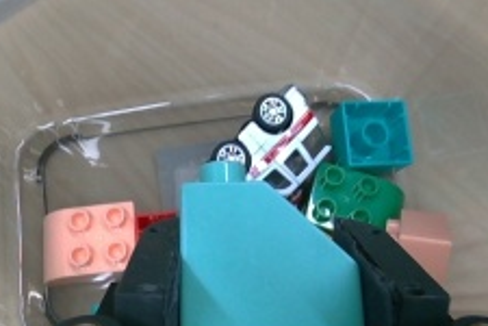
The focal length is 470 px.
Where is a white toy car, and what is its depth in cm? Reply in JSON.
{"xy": [280, 142], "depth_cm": 20.3}
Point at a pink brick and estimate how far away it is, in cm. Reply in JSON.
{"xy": [90, 240], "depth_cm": 21.2}
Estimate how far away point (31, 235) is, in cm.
23.8
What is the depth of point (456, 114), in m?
0.254
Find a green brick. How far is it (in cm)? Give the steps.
Location: (352, 194)
Opposite edges: (311, 190), (403, 206)
Apparent size = sqrt((403 - 311)^2 + (206 - 190)^2) = 93 px
True size ≈ 4.5 cm
Depth = focal length * true size / apparent size = 470 * 4.5 / 93 = 22.7 cm
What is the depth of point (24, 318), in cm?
22.9
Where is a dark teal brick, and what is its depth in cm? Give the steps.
Location: (371, 135)
Opposite edges: (333, 137), (409, 132)
Apparent size = sqrt((409 - 333)^2 + (137 - 132)^2) = 76 px
True size ≈ 3.6 cm
Depth = focal length * true size / apparent size = 470 * 3.6 / 76 = 22.3 cm
